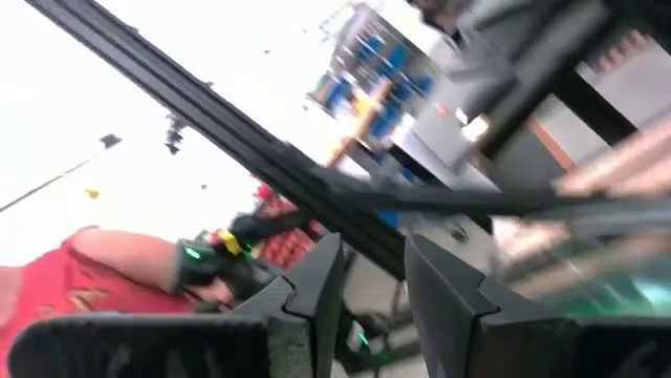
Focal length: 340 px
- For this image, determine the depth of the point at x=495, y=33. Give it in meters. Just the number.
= 0.780
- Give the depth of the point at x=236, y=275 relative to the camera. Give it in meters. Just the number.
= 0.452
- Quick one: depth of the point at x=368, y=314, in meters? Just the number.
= 0.539
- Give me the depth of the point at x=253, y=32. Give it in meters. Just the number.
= 3.571
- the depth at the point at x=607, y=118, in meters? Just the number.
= 0.533
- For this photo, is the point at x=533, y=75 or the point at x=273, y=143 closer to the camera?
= point at x=273, y=143
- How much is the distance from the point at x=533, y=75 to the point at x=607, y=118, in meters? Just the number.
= 0.137
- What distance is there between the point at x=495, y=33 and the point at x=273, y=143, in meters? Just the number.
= 0.708
